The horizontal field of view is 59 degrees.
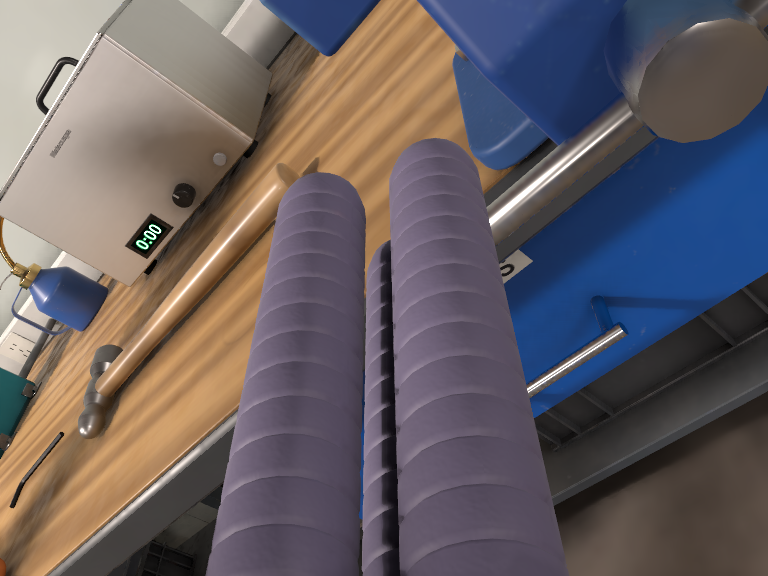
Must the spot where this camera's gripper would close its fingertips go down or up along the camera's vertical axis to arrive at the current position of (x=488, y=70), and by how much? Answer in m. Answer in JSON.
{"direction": "up", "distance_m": 0.039}

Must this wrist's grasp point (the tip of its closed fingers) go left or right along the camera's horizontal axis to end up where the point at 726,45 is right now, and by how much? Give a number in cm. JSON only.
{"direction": "right", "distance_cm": 7.0}

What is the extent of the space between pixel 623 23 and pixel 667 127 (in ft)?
0.090

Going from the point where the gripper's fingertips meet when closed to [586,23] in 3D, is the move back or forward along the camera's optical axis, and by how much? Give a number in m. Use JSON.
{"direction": "forward", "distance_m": 0.029}

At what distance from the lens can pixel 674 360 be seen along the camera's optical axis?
88.3cm

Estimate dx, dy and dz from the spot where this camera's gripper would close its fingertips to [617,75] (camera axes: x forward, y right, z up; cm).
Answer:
(2.1, 5.4, 3.3)

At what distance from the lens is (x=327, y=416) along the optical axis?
0.085 m

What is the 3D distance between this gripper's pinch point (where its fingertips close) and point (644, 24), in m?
0.071

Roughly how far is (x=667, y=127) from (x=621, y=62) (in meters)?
0.019

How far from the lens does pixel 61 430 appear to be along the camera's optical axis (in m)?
0.762

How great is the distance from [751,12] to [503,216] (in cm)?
7.0

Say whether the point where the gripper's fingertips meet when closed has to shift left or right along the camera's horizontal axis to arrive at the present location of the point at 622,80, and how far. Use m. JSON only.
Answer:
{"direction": "right", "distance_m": 0.054}

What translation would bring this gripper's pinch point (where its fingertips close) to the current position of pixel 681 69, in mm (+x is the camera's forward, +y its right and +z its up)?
(4, 62, 29)

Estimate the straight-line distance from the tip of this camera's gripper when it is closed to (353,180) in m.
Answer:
0.302

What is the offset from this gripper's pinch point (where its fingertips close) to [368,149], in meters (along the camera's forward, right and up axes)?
(0.306, -0.011, 0.073)

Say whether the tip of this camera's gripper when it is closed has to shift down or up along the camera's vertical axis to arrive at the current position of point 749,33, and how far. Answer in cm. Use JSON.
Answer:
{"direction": "up", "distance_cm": 3.5}

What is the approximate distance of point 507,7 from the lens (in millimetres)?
170

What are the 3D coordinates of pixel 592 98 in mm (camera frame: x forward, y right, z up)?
(181, 56, 50)

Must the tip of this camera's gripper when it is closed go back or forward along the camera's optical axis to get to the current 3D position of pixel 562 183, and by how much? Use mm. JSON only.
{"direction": "forward", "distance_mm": 31}

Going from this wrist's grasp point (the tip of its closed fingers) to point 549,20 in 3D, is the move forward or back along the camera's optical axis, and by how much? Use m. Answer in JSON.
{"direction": "forward", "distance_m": 0.028}
